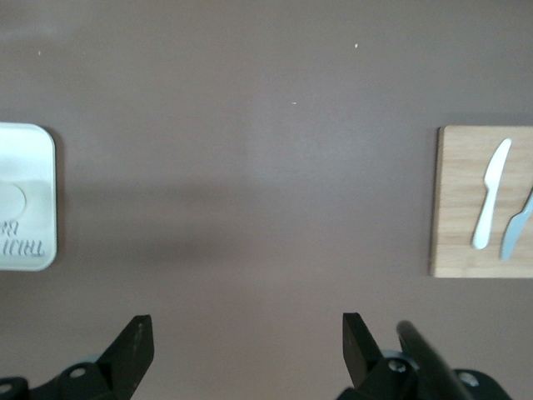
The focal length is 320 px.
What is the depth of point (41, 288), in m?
0.504
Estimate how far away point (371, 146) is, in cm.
49.9
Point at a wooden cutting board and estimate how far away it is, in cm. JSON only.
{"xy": [467, 147], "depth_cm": 49.0}
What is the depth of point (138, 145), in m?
0.487
